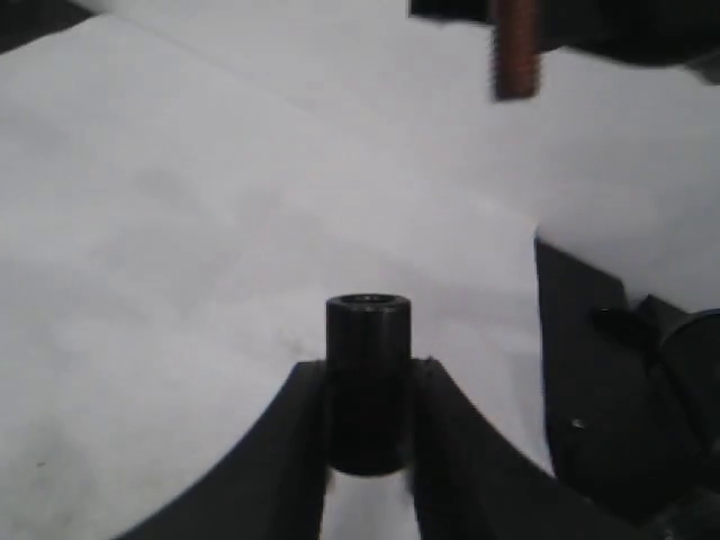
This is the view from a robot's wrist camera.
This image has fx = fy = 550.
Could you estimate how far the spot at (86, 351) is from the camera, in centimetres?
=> Depth: 33.6 centimetres.
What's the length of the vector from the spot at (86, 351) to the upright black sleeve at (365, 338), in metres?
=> Estimated: 0.288 metres.
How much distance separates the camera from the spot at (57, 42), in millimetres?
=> Maybe 549 millimetres.
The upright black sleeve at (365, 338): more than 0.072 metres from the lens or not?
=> Yes.
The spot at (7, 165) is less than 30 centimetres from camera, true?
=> No.
